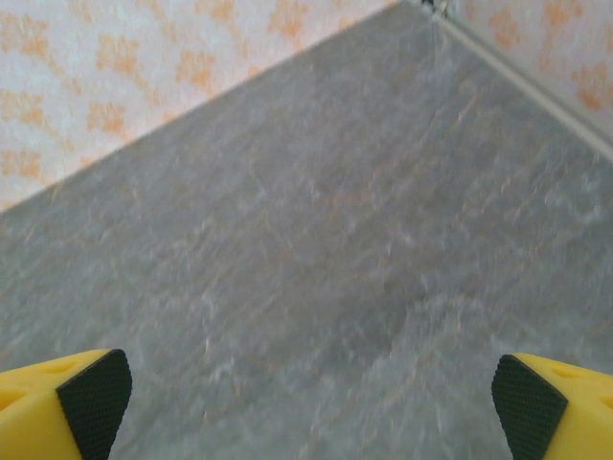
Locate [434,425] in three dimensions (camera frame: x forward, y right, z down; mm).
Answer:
(240, 80, 129)

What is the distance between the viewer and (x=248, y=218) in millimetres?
386

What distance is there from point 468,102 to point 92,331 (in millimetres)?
443

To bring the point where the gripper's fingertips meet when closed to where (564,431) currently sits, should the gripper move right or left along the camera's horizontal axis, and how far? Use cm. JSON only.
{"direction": "right", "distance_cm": 4.7}

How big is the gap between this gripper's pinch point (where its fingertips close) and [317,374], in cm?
20.3

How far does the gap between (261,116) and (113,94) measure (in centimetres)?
20.8

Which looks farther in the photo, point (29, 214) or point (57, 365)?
point (29, 214)

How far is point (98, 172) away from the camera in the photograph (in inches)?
20.54

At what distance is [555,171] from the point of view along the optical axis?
0.30 meters

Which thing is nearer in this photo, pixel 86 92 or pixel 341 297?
pixel 341 297

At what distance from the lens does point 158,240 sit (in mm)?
412

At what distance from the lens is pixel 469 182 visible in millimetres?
325

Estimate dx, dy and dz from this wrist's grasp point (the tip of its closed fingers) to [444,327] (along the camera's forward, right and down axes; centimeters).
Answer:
(17.6, 9.7, 3.7)

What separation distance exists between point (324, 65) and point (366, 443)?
42.3 cm

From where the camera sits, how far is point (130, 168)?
500 millimetres

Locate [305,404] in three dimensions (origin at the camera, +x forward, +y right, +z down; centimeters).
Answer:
(27.3, -0.4, 13.0)

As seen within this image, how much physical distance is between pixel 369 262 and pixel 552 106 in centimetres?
22.5

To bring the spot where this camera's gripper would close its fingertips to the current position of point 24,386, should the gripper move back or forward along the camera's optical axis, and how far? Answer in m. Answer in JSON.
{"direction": "back", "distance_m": 0.023}

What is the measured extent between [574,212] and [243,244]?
282 mm

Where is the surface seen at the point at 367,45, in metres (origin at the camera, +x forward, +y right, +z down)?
(0.476, 0.073, -0.232)

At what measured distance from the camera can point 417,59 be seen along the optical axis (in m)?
0.43

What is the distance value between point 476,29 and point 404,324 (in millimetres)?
405

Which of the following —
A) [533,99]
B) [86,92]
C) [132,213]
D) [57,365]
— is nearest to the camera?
[57,365]

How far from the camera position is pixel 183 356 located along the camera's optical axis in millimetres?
327

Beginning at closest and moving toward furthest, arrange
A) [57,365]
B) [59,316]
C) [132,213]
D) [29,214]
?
1. [57,365]
2. [59,316]
3. [132,213]
4. [29,214]

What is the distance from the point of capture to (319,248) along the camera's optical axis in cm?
33.9

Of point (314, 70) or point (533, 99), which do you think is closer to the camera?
point (533, 99)
